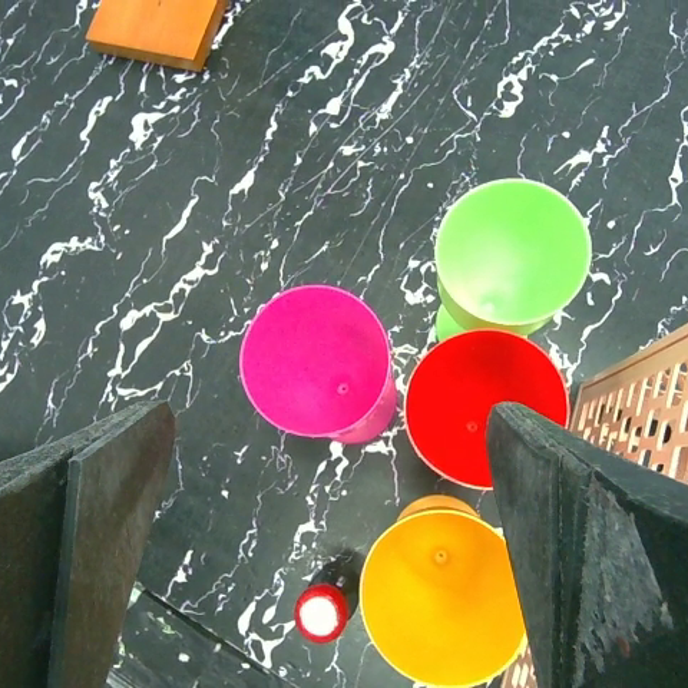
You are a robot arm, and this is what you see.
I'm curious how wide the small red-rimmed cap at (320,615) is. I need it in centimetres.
3.3 centimetres.
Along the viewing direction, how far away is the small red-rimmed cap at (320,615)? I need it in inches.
14.2 inches.
